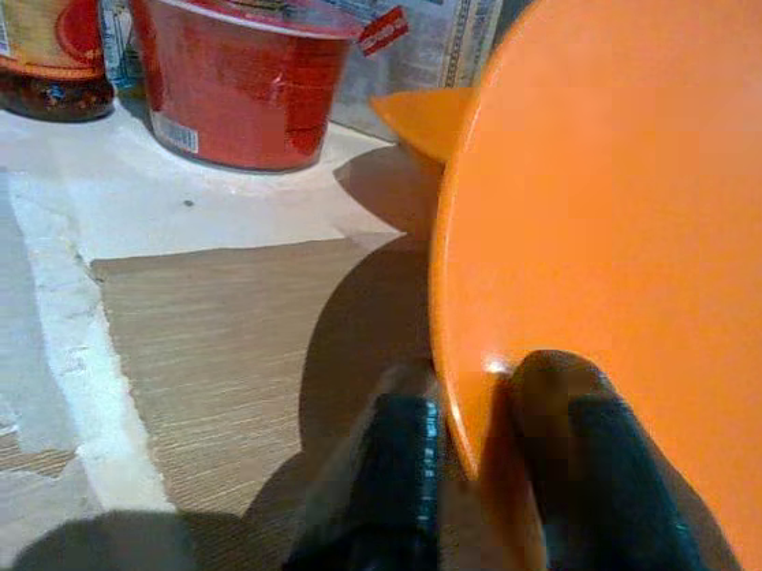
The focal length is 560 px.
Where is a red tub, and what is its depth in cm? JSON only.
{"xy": [241, 78], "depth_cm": 30.0}
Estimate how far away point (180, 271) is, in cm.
23.0
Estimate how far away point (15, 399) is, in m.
0.16
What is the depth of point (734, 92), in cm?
14.1
